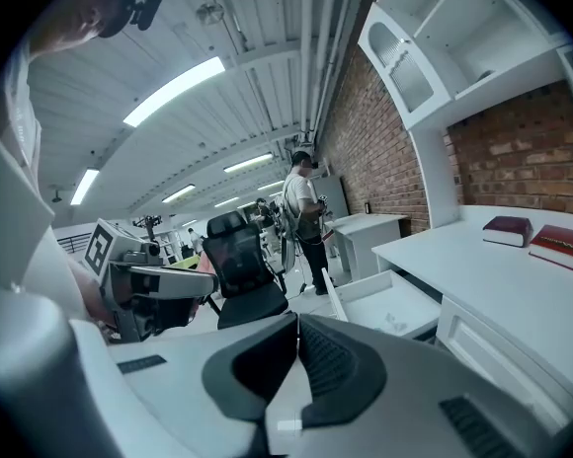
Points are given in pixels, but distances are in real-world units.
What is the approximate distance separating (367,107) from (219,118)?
7.262 feet

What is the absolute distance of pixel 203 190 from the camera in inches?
164.30

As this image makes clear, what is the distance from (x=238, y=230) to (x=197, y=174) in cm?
306.6

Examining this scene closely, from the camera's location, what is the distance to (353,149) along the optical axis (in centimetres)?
179.9

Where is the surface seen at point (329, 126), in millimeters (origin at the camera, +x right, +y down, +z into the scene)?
(731, -1810, 2302)

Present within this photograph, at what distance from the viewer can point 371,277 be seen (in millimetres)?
590

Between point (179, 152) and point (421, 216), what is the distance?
3848 mm

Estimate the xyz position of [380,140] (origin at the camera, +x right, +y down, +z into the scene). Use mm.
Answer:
(887, -862, 1171)

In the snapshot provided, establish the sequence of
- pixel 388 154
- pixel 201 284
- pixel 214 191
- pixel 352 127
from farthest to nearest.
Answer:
pixel 214 191, pixel 352 127, pixel 388 154, pixel 201 284

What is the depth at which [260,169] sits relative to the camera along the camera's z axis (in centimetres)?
408.9

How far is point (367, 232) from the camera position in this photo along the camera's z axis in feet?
3.74

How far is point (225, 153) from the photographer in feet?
10.20

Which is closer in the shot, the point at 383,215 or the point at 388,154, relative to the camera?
the point at 388,154

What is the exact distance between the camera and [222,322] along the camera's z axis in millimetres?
842

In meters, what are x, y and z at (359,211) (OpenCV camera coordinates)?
(1.151, -0.285, 2.222)

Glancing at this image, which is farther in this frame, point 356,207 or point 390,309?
point 356,207

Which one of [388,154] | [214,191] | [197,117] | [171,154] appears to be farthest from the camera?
[214,191]

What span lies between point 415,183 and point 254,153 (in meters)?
3.57

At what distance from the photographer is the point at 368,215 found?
5.596 ft

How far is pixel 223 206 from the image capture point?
13.933 feet

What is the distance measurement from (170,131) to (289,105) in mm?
2060

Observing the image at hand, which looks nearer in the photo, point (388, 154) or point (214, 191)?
point (388, 154)

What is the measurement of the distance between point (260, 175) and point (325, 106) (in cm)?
254.5
